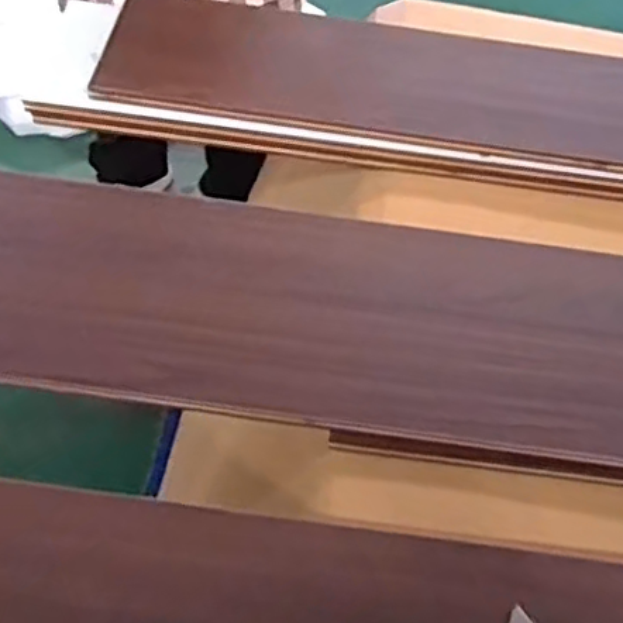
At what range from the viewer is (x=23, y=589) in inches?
25.72

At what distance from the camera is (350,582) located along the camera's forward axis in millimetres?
648

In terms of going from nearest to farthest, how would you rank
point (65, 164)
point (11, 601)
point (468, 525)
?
point (11, 601) < point (468, 525) < point (65, 164)

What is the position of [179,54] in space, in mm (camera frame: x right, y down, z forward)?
(-155, -302, 944)

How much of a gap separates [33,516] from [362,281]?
1.157 ft

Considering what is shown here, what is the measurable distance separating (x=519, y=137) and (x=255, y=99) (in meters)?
0.34

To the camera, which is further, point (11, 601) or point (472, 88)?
point (472, 88)

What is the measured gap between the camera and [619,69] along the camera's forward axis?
0.97 meters

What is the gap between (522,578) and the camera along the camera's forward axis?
2.232ft

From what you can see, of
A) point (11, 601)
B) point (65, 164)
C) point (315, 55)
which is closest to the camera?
point (11, 601)

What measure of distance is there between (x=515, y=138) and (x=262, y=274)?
0.42 meters

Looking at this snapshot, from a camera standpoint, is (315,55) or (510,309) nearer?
(510,309)

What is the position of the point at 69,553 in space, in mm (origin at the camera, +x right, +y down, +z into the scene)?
(-186, 184, 658)

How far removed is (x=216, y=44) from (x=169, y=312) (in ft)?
1.21

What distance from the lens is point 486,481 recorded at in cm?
73.7

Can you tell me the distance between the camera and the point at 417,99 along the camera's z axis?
101.4cm

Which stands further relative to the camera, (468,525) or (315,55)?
(315,55)

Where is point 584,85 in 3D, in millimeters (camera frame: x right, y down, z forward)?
(333, -276, 981)

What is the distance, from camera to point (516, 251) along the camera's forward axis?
810 mm

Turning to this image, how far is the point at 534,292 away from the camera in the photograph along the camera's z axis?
79.1cm

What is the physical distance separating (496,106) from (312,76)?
0.23m

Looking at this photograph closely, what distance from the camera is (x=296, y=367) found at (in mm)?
755

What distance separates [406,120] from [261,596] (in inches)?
24.29
